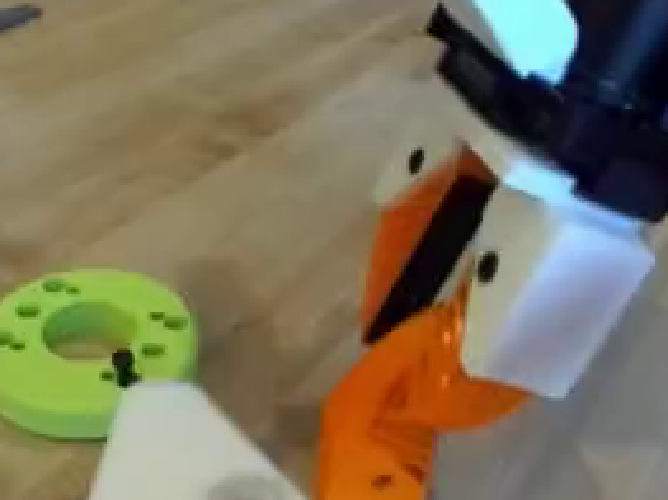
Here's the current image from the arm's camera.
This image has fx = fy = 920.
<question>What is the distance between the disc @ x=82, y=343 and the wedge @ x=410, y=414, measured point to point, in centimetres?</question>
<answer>Going straight from the disc @ x=82, y=343 to the wedge @ x=410, y=414 covers 16.7 centimetres.</answer>
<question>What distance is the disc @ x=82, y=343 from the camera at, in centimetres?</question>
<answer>In this image, the depth of the disc @ x=82, y=343 is roughly 40.3 centimetres.</answer>
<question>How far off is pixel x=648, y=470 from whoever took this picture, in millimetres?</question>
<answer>Along the camera's viewing axis, pixel x=648, y=470 is 379 millimetres out.</answer>
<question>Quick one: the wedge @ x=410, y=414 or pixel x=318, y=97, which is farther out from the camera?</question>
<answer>Of pixel x=318, y=97 and the wedge @ x=410, y=414, the one sitting further away is pixel x=318, y=97.</answer>
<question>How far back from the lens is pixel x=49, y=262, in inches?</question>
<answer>The camera sees pixel x=49, y=262 at a depth of 17.8 inches.</answer>
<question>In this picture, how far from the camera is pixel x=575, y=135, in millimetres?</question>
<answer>Pixel x=575, y=135 is at a depth of 240 millimetres.</answer>
